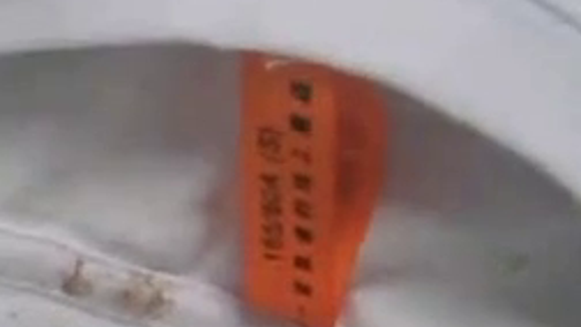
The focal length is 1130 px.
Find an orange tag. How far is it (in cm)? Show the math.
Position in the image: (312, 192)
Edge pixels: (238, 196), (376, 200)
Size in the image = √((376 − 238)² + (200 − 196)²) = 138 px
Actual size ≈ 2.1 cm
Distance = focal length × actual size / size in the image = 1130 × 2.1 / 138 = 17.2 cm
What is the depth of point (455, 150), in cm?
16.3
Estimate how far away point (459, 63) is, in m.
0.151
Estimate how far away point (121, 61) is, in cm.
17.3
